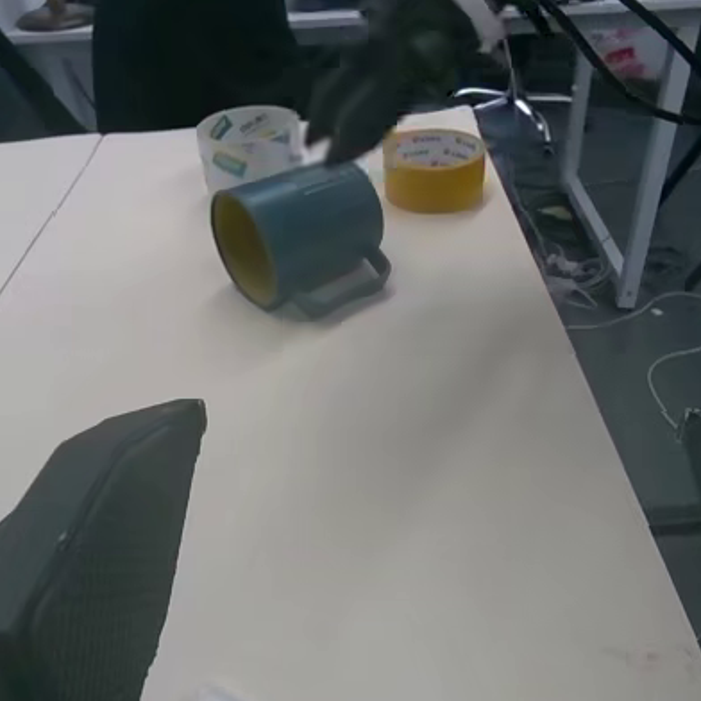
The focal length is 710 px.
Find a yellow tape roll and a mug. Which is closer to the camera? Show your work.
Yellow tape roll: at (435, 167), depth ≈ 58.8 cm
Mug: at (299, 229), depth ≈ 45.2 cm
Depths: 45.2 < 58.8
Answer: mug
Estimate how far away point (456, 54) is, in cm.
35.5
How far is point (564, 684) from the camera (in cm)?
28.2
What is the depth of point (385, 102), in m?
0.356
